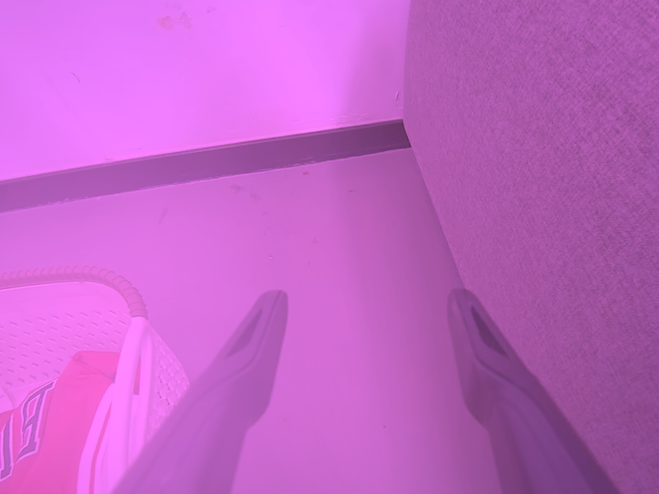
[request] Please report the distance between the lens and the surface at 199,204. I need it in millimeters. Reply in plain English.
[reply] About 598 millimetres from the camera.
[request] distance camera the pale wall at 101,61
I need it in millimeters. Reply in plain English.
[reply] The pale wall at 101,61 sits about 498 millimetres away.
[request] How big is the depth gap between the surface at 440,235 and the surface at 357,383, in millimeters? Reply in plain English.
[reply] I'd say 98 millimetres.
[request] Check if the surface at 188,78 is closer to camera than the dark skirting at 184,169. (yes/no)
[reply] Yes
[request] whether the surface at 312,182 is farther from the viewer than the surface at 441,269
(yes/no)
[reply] Yes
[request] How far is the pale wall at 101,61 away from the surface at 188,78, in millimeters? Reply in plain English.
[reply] Just about 92 millimetres.
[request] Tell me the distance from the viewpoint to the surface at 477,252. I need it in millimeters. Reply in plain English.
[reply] Somewhere near 275 millimetres.
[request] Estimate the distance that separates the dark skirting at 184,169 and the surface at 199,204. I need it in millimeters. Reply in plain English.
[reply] About 56 millimetres, straight-line.
